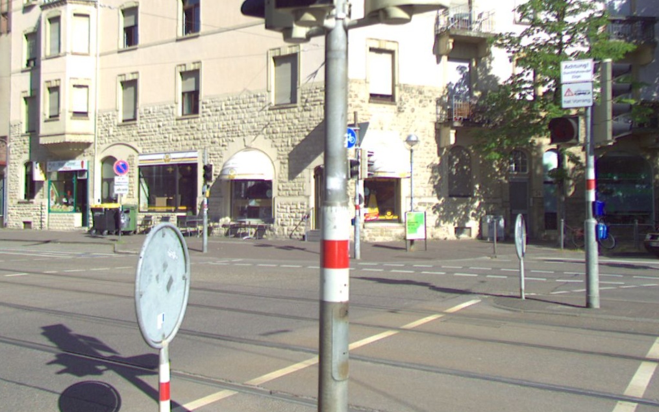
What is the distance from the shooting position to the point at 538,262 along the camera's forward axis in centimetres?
1942

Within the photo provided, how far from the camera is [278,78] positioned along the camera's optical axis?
25549 mm

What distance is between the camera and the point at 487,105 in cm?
2452

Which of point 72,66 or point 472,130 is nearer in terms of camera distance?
point 472,130

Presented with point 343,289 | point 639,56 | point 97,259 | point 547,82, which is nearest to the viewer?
point 343,289

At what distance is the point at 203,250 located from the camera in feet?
68.2

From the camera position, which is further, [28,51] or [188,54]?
[28,51]

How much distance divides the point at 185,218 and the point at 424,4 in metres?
26.2

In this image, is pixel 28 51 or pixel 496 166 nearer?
pixel 496 166

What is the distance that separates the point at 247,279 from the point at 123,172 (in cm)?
1349

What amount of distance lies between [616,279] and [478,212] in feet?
40.0

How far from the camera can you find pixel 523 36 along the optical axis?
79.9 ft

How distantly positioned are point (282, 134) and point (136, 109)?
27.9 feet

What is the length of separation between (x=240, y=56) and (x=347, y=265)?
39.6 feet

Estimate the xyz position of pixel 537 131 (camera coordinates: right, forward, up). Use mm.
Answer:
(7169, 23566, 2543)

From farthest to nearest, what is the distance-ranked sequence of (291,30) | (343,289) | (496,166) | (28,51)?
(28,51)
(496,166)
(343,289)
(291,30)

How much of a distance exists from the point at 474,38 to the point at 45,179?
22.0 meters

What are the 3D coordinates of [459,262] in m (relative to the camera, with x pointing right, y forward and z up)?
(3.65, 19.17, -1.54)

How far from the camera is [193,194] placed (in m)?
28.5

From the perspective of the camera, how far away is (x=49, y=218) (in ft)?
105

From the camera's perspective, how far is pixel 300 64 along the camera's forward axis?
2483 centimetres

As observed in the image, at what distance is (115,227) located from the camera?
27931 mm

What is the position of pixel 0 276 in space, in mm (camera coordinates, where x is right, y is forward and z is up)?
(-6887, 12912, -1451)
